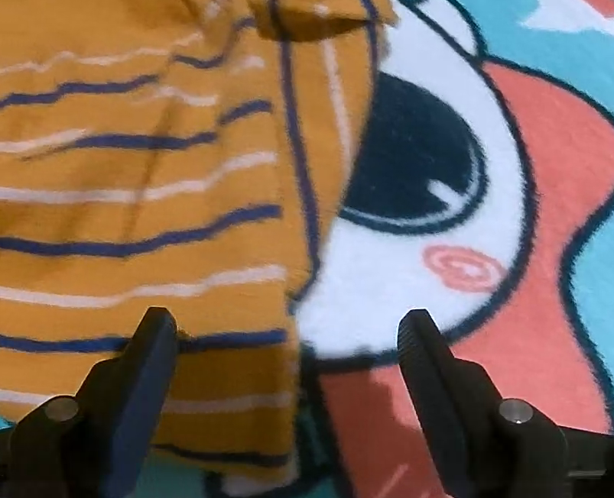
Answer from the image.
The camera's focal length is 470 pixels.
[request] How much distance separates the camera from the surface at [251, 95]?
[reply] Approximately 17.5 centimetres.
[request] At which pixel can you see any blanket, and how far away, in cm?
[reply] [524, 203], 21.7 centimetres
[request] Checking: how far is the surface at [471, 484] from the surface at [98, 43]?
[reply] ~21.8 centimetres
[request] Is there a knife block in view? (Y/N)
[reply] N.
